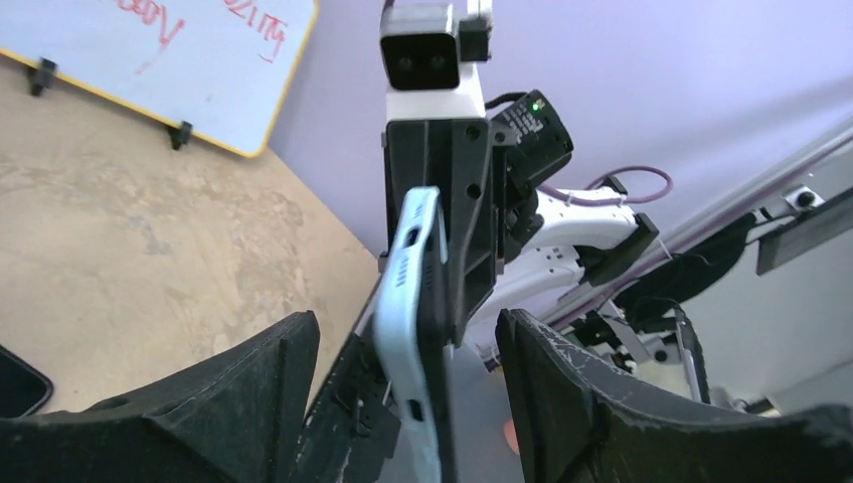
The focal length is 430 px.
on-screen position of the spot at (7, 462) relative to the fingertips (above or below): below
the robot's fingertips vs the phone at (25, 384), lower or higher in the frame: higher
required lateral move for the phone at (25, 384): left
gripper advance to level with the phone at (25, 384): 2.1in
